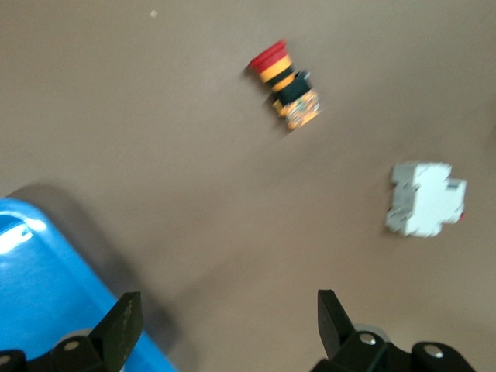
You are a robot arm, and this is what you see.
### How much should the claw move across and up or down to aim at the white breaker? Report lengths in mm.
201 right, 28 up

### How far must I push the gripper forward so the fingertips line up with the white breaker? Report lengths in mm. Just the number.
158

